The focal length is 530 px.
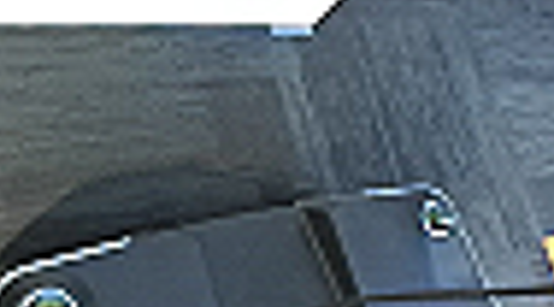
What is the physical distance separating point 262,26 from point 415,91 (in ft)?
1.372

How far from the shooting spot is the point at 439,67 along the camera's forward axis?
1.356m

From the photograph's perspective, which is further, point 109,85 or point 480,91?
point 480,91

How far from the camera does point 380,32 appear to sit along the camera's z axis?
1.291m

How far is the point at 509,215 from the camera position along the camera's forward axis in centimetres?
131.3

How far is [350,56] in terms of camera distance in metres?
1.216

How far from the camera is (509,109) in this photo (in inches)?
57.06

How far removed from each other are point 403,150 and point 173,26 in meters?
0.572

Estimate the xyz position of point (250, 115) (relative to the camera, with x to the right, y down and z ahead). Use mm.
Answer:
(-51, -74, 1031)

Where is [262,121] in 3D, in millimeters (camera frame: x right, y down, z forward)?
(-29, -63, 1041)

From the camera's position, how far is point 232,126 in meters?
1.004

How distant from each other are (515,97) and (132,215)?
1122 millimetres

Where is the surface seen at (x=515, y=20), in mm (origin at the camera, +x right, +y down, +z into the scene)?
(716, -397, 1598)

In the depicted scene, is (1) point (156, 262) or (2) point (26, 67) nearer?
(1) point (156, 262)

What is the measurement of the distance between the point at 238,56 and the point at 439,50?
592 mm

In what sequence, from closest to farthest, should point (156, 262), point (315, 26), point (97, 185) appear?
point (156, 262)
point (97, 185)
point (315, 26)

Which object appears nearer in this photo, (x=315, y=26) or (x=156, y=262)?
(x=156, y=262)

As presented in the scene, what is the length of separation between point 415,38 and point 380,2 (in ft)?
0.416

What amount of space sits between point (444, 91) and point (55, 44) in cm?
91.4

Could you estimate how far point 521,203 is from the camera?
1348 millimetres

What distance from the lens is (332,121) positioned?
3.707ft

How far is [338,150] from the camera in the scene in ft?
3.649

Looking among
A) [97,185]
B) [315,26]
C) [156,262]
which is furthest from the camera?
[315,26]
